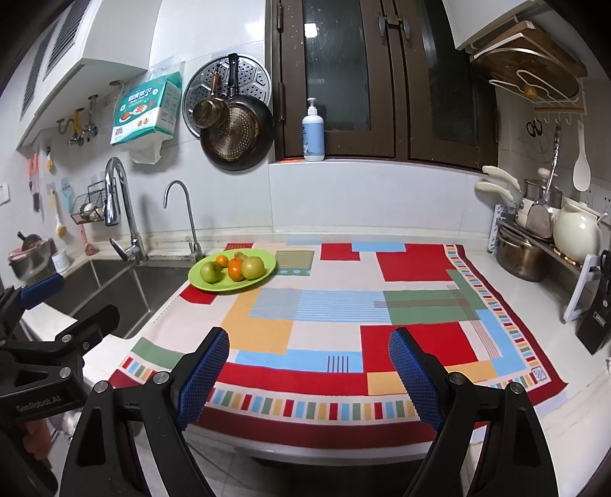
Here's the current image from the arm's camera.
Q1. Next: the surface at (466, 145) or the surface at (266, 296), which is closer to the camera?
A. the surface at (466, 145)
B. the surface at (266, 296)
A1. B. the surface at (266, 296)

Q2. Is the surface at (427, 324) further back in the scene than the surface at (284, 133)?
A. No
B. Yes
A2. A. No

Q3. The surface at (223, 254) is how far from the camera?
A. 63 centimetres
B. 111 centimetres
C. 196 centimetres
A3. A. 63 centimetres

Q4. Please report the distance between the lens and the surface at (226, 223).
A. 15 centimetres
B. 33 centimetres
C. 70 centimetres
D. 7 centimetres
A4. C. 70 centimetres

